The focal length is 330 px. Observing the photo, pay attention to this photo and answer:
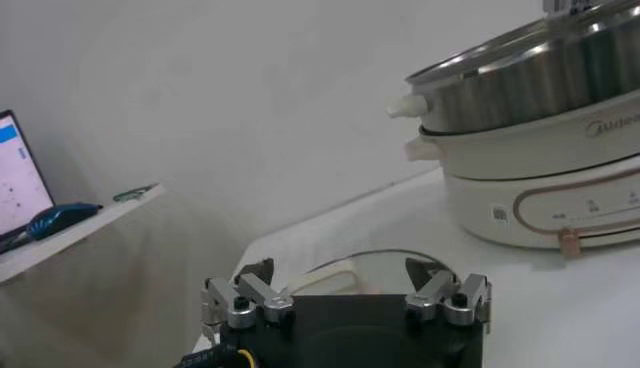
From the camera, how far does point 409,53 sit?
68.3cm

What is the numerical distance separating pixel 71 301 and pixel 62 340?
133mm

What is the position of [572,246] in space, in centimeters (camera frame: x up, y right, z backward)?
(-5.5, 24.4, -31.6)

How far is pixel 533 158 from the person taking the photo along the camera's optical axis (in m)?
0.313

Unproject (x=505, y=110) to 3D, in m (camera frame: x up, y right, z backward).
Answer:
(0.074, 0.174, -0.308)

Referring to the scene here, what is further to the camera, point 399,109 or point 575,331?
point 399,109

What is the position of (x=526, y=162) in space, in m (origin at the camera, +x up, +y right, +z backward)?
(0.026, 0.201, -0.319)

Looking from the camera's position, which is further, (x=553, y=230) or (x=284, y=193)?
(x=284, y=193)

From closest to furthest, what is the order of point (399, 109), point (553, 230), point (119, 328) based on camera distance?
point (553, 230), point (399, 109), point (119, 328)

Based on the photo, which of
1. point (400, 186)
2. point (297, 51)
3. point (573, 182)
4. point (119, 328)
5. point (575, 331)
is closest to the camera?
point (575, 331)

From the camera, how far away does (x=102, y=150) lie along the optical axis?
766mm

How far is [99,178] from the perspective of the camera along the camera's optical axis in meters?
0.786

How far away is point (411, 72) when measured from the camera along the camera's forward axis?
69.5 centimetres

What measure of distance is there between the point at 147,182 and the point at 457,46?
75.7cm

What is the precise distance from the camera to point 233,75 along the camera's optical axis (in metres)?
0.709

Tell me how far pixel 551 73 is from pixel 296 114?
1.707 feet

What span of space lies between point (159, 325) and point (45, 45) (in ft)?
2.365

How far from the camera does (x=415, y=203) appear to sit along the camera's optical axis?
61.9cm

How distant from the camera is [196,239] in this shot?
2.703 feet

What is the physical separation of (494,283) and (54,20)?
0.933 meters

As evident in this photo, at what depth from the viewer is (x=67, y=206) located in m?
0.522

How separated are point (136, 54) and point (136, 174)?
269mm

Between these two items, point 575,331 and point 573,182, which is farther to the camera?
point 573,182
